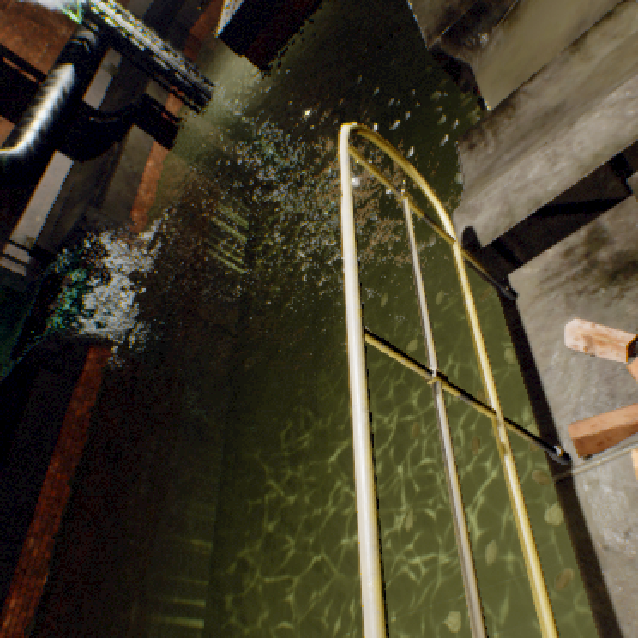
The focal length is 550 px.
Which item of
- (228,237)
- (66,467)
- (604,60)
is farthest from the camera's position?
(228,237)

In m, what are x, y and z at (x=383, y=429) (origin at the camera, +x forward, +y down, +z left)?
(11.22, 2.33, -1.38)

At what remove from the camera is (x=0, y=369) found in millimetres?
17101

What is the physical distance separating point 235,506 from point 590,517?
451 inches

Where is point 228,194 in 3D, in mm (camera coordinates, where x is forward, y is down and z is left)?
(19729, -4142, 2888)

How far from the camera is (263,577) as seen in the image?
1111cm

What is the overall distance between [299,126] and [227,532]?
1616cm

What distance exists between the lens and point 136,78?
22.2m

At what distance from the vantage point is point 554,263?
2.82 metres

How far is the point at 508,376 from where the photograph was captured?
9.12 metres

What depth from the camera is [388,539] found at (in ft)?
31.9

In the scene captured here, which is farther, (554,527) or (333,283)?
(333,283)

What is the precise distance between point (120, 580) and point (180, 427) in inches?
142

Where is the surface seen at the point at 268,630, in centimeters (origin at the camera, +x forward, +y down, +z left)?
(1039, 601, 93)

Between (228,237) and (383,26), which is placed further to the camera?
(228,237)

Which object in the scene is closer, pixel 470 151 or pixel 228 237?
pixel 470 151

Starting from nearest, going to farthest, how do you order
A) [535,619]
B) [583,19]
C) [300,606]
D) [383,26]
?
[583,19] < [535,619] < [300,606] < [383,26]

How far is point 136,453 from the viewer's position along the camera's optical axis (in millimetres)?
12122

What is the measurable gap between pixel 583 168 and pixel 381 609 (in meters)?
2.35

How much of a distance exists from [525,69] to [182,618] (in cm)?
1099

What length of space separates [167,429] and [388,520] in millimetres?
5685

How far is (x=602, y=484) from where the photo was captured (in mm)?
2068

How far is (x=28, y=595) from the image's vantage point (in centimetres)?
947
